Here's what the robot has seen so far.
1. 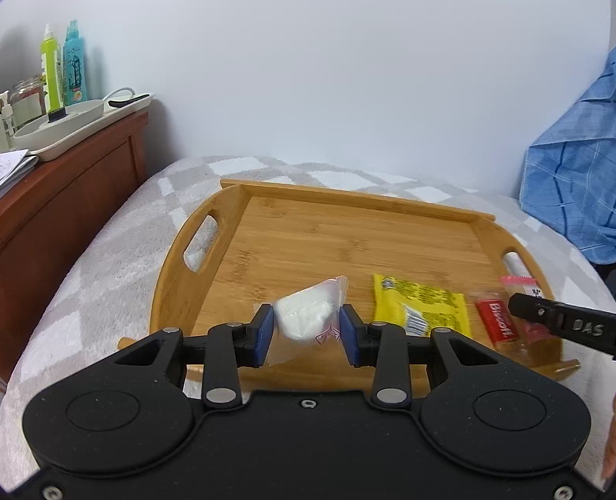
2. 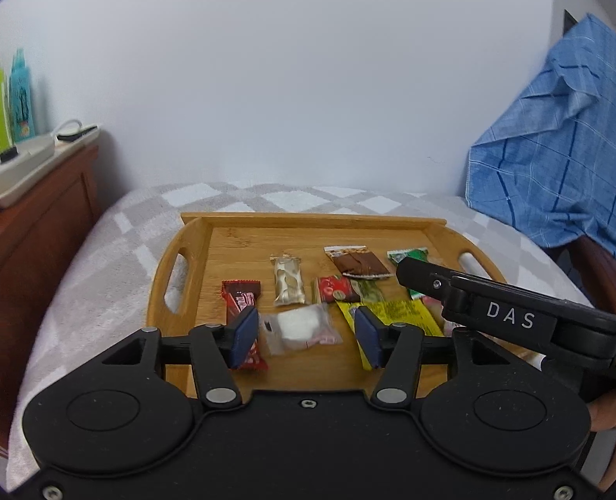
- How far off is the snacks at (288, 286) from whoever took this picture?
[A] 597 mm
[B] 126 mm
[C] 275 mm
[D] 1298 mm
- C
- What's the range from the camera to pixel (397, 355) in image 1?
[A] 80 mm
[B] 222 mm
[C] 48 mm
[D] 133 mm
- A
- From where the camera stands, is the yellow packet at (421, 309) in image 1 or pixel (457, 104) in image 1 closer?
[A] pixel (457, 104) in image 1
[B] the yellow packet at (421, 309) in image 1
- B
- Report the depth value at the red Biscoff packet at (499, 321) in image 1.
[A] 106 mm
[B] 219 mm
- B
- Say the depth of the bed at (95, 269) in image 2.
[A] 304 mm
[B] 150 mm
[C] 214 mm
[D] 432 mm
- A
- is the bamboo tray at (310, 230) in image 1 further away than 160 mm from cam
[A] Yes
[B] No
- A
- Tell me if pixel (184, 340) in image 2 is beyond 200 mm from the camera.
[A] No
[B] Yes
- A
